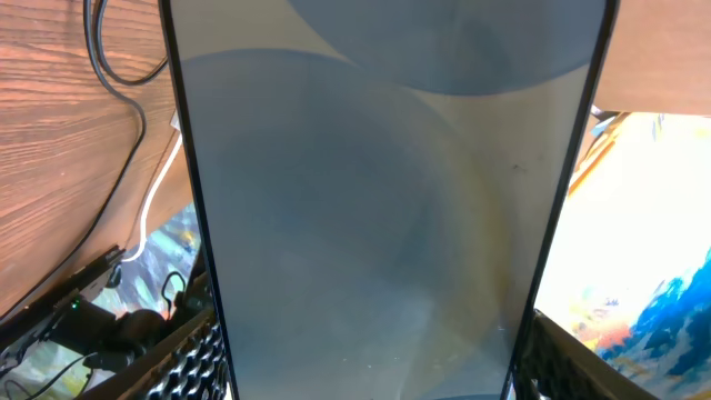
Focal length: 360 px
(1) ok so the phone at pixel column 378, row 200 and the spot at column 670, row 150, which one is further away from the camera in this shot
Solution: The spot at column 670, row 150.
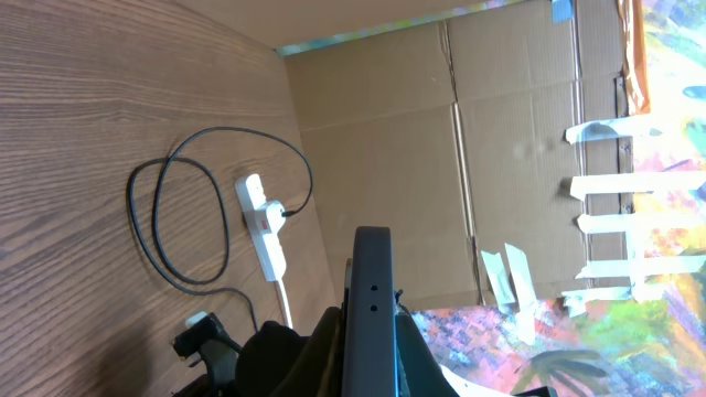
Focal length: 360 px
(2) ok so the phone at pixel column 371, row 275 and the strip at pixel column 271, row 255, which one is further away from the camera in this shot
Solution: The strip.
